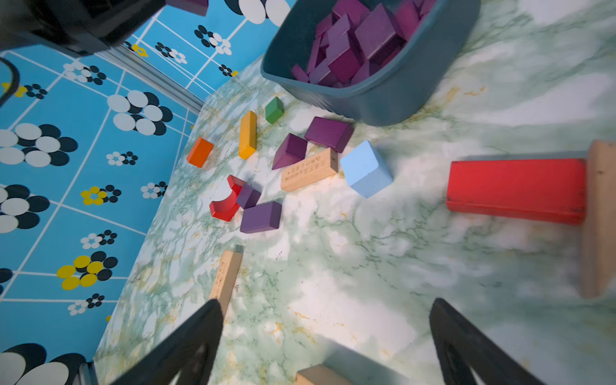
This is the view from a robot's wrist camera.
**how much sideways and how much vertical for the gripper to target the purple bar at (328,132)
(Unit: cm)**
Right 0.7 centimeters, then up 3.3 centimeters

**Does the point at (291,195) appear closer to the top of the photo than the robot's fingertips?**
Yes

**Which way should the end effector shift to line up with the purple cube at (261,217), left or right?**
Left

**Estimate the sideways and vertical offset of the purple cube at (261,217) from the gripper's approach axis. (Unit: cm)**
Left 7.0 centimeters, then down 5.4 centimeters

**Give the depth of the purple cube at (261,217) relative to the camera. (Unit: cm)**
25.4 centimeters

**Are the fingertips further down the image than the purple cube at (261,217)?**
Yes

